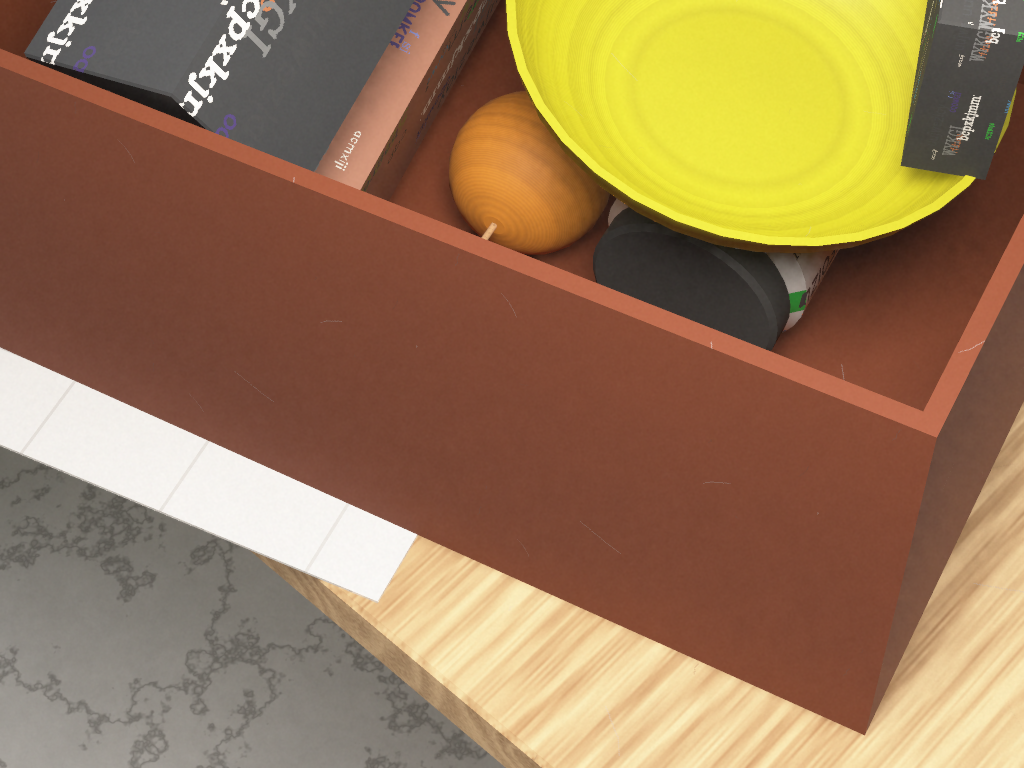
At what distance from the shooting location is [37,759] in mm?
1371

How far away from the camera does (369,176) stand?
69.0cm

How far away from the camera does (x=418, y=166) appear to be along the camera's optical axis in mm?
796

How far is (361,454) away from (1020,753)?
235mm

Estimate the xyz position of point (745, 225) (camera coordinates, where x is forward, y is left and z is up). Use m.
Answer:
(0.663, -0.077, 0.052)

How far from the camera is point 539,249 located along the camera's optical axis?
744 millimetres

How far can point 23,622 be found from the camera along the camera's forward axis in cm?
143.4

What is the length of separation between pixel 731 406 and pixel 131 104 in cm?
19.7

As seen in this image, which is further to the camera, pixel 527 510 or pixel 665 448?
pixel 527 510

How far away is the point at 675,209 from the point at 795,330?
0.341 ft

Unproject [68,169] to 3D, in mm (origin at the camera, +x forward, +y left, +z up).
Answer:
(628, 138, 67)

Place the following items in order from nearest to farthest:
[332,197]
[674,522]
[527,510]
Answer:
[332,197] < [674,522] < [527,510]

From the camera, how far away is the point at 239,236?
1.992 feet

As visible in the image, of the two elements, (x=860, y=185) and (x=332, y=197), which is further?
(x=860, y=185)

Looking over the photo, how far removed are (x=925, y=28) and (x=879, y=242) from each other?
130 mm

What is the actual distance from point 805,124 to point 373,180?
151mm

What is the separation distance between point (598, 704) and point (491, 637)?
0.143ft

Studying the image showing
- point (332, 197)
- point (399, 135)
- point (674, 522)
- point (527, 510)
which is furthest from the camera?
point (399, 135)

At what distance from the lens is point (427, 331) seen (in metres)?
0.59

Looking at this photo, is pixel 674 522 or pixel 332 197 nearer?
pixel 332 197

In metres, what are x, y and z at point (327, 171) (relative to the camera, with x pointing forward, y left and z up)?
(0.685, 0.063, 0.072)

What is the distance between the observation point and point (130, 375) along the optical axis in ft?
2.35

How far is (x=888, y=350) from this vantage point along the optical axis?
736 mm
